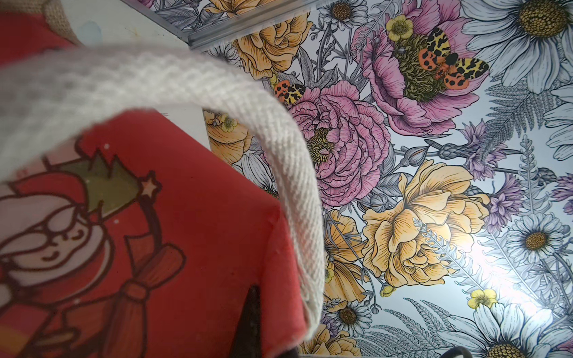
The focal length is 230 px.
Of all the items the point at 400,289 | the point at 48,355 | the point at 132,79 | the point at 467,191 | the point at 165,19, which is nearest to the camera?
the point at 132,79

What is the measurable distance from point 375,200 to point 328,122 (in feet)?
0.828

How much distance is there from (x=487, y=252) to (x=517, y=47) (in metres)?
0.488

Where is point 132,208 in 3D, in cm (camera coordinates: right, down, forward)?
(-6.9, 1.2, 9.6)

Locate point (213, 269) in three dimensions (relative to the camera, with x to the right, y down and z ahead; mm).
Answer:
(-32, 37, 99)

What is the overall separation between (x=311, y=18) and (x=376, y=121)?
0.322 metres

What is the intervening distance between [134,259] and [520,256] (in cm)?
90.8

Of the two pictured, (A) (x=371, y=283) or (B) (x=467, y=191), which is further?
(A) (x=371, y=283)

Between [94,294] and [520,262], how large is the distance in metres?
0.925

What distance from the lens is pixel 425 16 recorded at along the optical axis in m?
0.604

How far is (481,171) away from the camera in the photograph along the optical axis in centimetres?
65.3

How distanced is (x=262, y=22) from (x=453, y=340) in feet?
3.372

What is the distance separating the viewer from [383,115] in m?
0.657

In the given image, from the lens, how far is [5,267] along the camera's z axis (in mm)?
72

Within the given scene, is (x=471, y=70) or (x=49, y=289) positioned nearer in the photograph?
(x=49, y=289)

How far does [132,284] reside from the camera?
3.38 inches

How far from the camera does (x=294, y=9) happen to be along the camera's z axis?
62.2 centimetres

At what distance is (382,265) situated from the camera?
732 mm

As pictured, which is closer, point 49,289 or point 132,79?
point 132,79

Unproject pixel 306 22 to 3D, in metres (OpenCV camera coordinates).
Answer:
(0.053, -0.411, 0.637)

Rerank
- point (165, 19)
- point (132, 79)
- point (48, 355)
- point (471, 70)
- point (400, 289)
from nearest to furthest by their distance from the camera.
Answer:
point (132, 79), point (48, 355), point (165, 19), point (471, 70), point (400, 289)

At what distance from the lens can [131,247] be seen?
91 mm

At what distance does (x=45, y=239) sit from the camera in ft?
0.260
